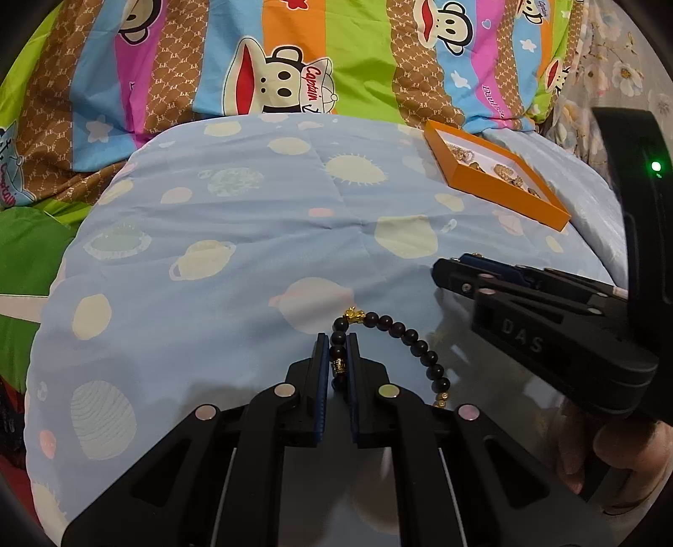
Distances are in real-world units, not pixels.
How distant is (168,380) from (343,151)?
277 mm

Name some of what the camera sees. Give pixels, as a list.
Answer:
- dark beaded bracelet (414,339)

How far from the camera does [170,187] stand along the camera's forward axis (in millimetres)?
195

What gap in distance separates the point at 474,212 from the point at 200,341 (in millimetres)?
266

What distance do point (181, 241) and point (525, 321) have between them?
7.77 inches

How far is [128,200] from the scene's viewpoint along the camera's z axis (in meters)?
0.177

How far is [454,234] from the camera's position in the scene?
20.5cm

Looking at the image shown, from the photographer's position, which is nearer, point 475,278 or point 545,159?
point 475,278

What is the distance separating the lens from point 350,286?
15.5cm

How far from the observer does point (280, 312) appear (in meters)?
0.137

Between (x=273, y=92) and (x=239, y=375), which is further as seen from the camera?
(x=273, y=92)

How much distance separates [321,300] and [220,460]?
10.3cm

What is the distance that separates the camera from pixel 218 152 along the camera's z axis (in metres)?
0.243

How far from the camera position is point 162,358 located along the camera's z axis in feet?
0.349

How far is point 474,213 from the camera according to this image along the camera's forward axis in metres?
0.236

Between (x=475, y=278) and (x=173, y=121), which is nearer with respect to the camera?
(x=475, y=278)

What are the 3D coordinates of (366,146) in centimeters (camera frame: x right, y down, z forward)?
(3.8, -16.1, 30.0)

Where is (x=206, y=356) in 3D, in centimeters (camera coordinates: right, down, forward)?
(-6.5, 4.1, 11.3)
